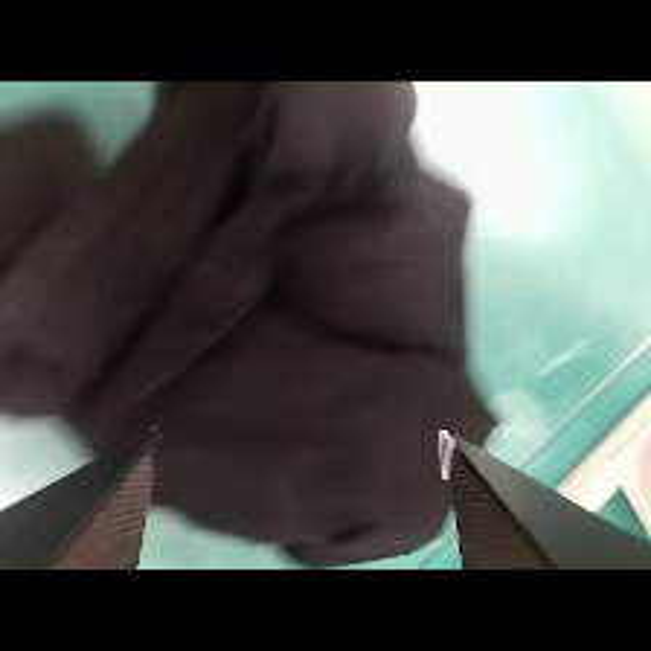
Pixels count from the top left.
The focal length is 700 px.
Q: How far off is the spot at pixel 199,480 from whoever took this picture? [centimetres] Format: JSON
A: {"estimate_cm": 31}
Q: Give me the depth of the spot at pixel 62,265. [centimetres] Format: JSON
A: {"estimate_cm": 27}
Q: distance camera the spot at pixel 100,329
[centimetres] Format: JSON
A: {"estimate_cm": 28}
